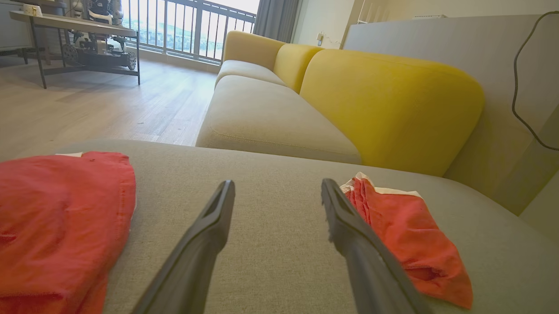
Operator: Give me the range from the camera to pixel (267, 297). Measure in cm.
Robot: Around 20.8 centimeters
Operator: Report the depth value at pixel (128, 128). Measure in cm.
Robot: Around 126.9 centimeters
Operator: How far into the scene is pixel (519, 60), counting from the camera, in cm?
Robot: Around 66.5 centimeters
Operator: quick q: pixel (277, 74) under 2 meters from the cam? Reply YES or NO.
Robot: NO
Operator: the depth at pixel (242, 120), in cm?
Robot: Around 73.0 centimeters
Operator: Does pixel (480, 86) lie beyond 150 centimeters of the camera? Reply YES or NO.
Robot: NO
